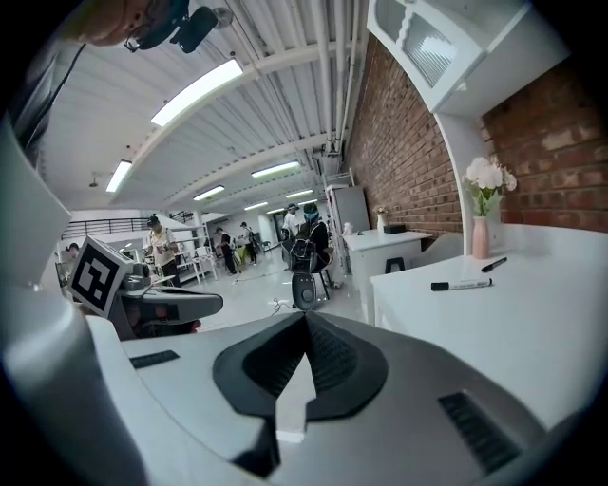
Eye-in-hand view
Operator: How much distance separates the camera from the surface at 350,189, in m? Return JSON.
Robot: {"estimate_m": 2.303}
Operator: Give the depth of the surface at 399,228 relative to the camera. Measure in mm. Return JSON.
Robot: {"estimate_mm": 1182}
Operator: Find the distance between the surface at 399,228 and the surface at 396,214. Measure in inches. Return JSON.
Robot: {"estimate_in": 12.0}
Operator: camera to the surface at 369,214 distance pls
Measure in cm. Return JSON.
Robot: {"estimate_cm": 237.9}
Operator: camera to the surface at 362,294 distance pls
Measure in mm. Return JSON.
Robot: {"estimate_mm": 1285}
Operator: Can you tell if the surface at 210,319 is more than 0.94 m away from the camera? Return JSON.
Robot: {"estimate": true}
